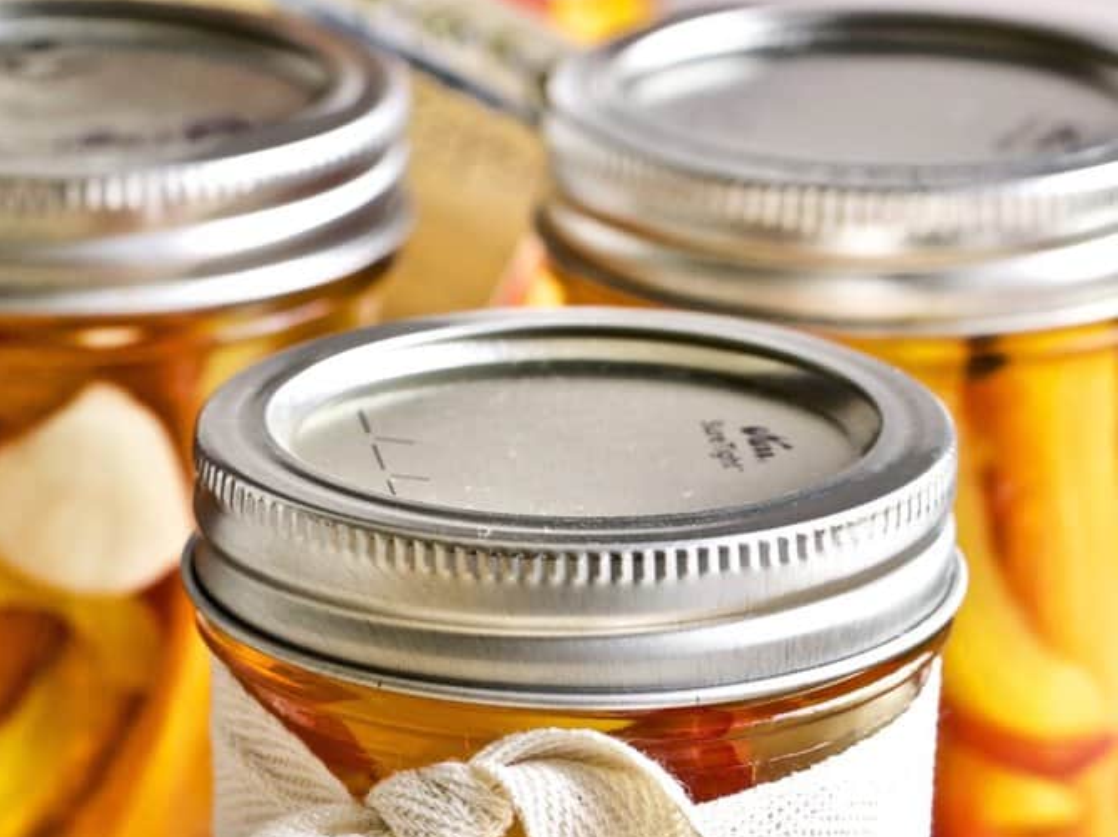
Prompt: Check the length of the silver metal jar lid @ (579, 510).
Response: approx. 7.2 cm

